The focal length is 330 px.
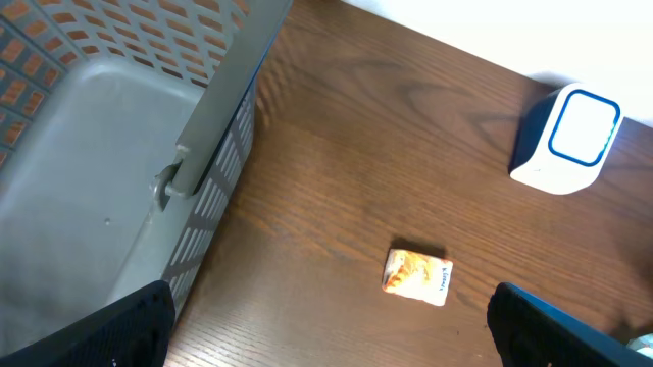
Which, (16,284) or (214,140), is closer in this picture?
(214,140)

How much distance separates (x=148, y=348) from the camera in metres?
0.087

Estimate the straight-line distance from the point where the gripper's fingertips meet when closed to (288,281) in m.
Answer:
0.326

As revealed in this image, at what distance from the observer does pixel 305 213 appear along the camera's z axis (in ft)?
1.393

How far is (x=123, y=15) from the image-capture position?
12.26 inches

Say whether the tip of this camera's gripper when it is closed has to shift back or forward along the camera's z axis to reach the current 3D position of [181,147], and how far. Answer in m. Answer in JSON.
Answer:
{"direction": "forward", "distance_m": 0.050}

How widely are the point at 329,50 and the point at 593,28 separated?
0.324 metres

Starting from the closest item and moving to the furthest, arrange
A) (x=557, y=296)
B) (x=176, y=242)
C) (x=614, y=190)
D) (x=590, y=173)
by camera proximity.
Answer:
(x=176, y=242) < (x=590, y=173) < (x=557, y=296) < (x=614, y=190)

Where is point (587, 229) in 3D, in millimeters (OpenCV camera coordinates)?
(364, 65, 463)

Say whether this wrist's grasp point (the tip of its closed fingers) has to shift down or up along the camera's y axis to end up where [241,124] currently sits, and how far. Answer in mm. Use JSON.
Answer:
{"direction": "up", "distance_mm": 83}

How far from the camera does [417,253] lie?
0.403 m

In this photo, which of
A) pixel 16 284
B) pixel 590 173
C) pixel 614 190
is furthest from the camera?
pixel 614 190

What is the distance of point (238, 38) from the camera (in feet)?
0.553

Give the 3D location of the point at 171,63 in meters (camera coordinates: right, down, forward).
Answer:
(-0.179, -0.137, 0.373)

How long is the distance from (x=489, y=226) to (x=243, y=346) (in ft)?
1.147

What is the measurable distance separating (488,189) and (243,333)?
0.371m

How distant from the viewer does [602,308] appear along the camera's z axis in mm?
442

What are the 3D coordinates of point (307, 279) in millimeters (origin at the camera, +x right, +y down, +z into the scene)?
(-27, 118, 409)

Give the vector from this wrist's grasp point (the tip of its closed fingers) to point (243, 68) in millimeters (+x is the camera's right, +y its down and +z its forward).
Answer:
(-41, -90, 67)

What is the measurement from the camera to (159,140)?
0.399 meters

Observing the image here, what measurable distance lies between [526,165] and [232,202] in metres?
0.382

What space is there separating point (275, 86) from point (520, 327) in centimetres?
42.8

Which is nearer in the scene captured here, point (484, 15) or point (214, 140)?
point (214, 140)

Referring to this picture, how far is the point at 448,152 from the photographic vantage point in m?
0.463

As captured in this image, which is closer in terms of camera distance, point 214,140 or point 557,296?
point 214,140

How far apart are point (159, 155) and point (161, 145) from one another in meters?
0.013

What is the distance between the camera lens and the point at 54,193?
37.4 cm
